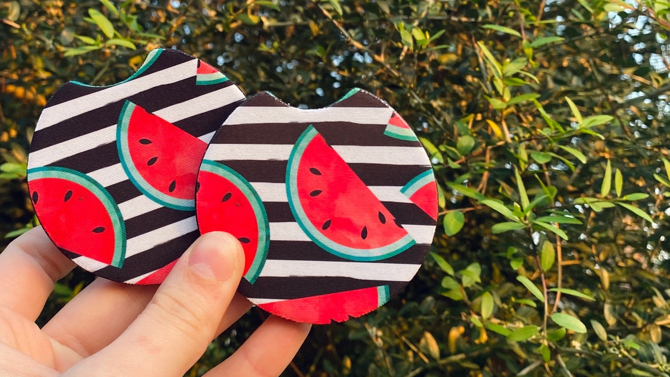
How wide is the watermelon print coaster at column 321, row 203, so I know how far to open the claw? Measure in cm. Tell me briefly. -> Just about 6.6 cm.
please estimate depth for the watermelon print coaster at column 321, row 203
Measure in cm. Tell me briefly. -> Somewhere near 23.5 cm.
